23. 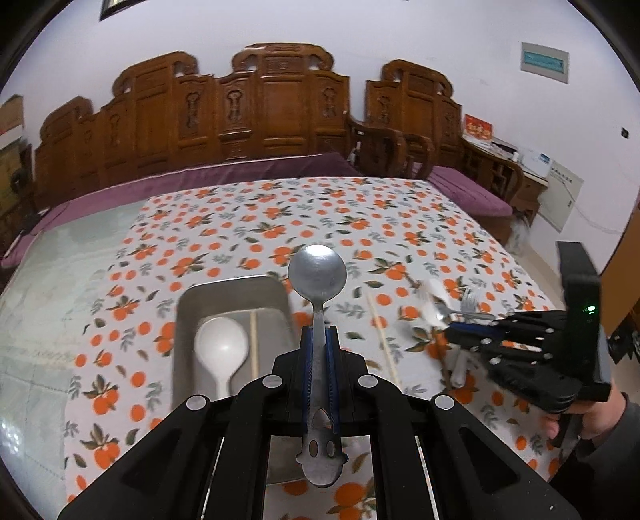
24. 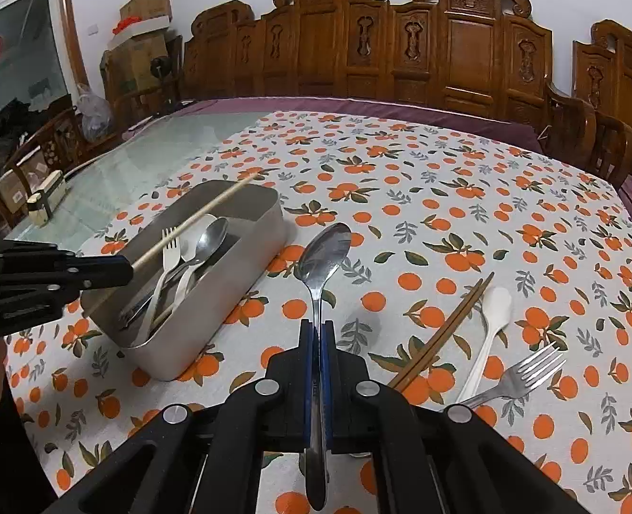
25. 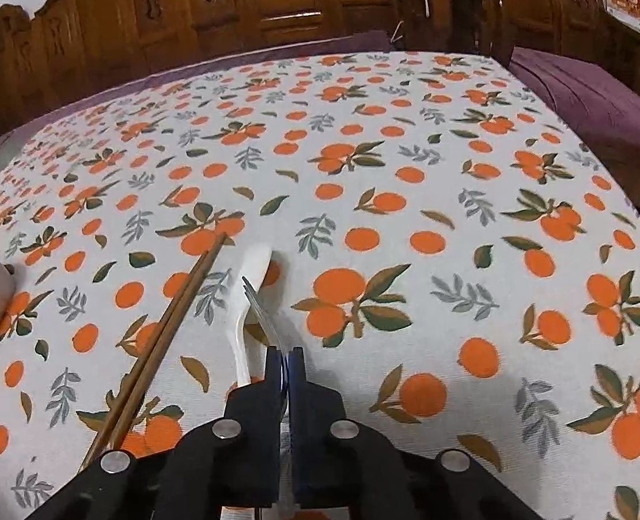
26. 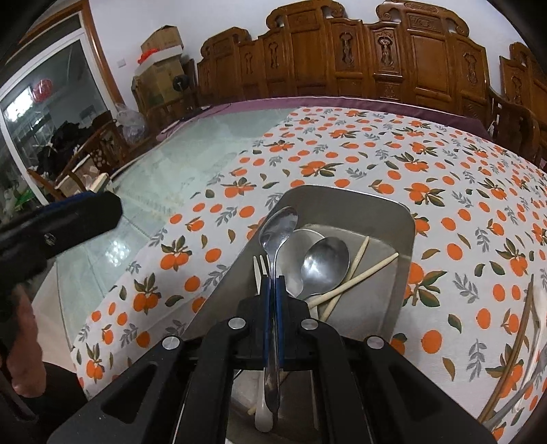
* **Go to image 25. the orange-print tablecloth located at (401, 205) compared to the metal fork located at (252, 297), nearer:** metal fork
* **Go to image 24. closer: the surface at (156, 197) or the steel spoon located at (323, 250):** steel spoon located at (323, 250)
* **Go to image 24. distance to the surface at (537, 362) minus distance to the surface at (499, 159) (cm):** -24.9
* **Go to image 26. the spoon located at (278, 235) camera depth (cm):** 15.0
